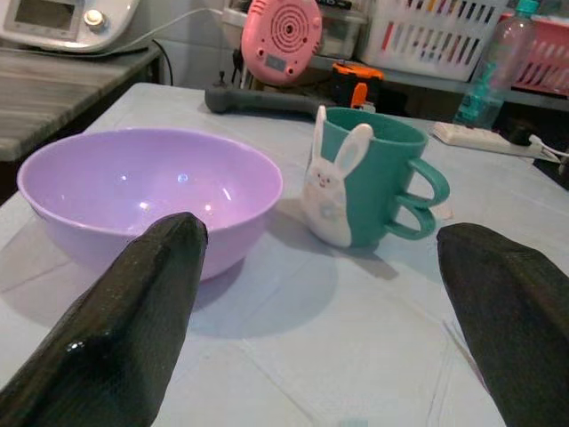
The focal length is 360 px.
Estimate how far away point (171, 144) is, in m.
0.281
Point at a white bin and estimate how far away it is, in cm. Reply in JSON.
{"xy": [428, 37], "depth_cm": 64.8}
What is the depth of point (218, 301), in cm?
22.1
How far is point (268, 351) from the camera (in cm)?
19.5
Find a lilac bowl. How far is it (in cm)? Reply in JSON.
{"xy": [98, 187], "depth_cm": 24.0}
